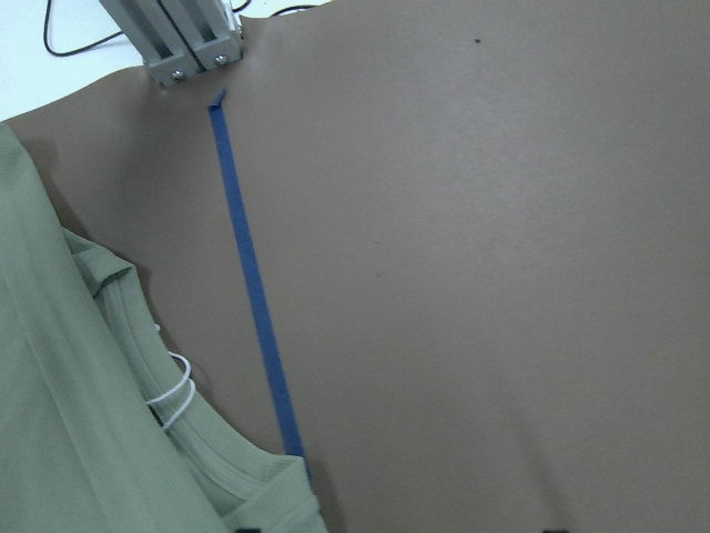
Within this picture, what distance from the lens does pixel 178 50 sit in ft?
1.138

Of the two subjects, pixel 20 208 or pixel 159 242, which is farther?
pixel 20 208

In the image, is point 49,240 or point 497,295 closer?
point 497,295

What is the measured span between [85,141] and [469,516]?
0.353 metres

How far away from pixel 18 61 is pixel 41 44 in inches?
1.24

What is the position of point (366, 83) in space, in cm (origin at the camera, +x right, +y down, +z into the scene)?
(0.7, -12.3, 34.8)

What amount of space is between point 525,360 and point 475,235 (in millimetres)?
75

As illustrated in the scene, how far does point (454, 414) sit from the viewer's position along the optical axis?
26.7cm

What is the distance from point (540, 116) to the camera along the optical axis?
31.8 cm

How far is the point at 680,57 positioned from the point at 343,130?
21.3 centimetres

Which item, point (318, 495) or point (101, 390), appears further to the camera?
point (101, 390)

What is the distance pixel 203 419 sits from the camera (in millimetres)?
289

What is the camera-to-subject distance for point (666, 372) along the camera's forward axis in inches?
10.11

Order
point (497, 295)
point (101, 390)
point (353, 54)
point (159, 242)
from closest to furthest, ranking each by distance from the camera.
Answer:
1. point (497, 295)
2. point (101, 390)
3. point (159, 242)
4. point (353, 54)

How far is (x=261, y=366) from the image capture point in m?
0.294

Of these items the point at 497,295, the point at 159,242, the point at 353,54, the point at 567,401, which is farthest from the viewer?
the point at 353,54

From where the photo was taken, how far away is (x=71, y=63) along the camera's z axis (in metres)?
0.554

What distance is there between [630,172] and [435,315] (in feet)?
0.461

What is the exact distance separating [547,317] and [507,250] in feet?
0.141

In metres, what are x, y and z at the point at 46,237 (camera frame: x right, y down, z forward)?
(-0.212, -0.019, 0.350)

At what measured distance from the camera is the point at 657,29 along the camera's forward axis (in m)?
0.324

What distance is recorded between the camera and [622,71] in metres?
0.318

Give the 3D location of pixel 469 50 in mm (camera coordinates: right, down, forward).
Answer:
(76, -143, 343)
